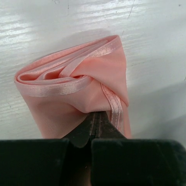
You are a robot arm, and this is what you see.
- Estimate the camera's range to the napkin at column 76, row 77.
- 125 millimeters.
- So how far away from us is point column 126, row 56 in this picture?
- 143 millimeters.
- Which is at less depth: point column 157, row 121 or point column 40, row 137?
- Point column 40, row 137.
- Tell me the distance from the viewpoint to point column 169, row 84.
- 169 millimeters.
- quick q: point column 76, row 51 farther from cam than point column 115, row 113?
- No.
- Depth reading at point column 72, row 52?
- 126 millimeters.
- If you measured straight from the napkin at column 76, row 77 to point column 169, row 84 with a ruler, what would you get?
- 111 millimeters.
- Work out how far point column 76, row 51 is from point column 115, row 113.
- 70 millimeters.
